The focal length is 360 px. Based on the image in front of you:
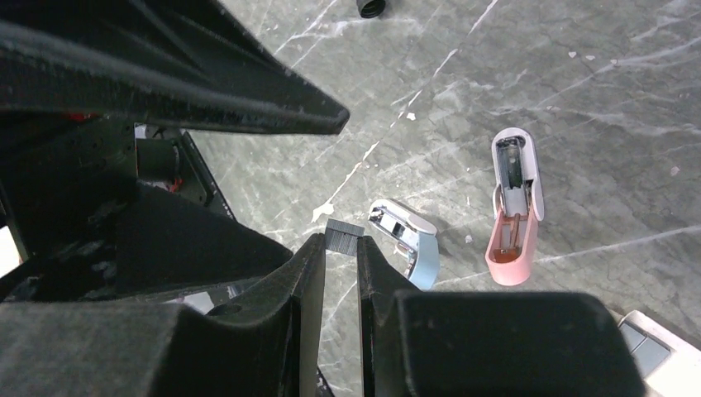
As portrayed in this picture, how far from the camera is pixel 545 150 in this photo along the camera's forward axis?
0.806 feet

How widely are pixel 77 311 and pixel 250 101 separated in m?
0.065

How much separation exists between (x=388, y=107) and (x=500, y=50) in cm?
10.0

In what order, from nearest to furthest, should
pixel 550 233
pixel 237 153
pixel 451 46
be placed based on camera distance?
pixel 550 233
pixel 451 46
pixel 237 153

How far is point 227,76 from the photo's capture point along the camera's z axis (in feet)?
0.299

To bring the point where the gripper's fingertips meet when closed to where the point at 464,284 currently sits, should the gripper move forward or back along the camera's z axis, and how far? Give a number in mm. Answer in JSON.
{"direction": "forward", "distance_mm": 135}

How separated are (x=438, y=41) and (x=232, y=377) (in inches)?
11.64

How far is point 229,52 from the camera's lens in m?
0.101

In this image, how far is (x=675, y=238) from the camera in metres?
0.207

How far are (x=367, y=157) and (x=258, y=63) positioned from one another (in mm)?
234

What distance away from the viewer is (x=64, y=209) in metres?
0.128

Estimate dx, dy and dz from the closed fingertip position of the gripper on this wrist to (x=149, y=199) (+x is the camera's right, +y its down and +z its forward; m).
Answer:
(-0.083, -0.017, 0.003)

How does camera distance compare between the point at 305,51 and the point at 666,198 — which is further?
the point at 305,51

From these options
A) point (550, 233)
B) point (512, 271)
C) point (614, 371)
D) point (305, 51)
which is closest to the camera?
point (614, 371)

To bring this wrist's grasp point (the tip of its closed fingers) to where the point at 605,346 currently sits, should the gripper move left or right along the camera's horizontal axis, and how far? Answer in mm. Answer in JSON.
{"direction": "right", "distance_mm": 27}

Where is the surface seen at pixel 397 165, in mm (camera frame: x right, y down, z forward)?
(35, -28, 316)

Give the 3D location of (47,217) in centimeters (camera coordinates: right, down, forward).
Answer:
(-10.7, 0.7, 12.3)

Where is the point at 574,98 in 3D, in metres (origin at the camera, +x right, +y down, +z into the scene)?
(0.143, -0.065, 0.234)

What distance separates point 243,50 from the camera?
0.104m

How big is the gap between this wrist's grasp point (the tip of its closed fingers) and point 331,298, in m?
0.236

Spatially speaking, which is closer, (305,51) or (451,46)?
(451,46)

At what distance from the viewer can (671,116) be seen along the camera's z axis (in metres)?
0.206

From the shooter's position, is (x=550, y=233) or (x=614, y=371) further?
(x=550, y=233)

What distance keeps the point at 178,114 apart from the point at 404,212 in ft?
0.785

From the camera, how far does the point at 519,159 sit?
24.5 centimetres

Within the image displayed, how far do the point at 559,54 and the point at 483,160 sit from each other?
0.085 meters

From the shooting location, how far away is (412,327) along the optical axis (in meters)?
0.032
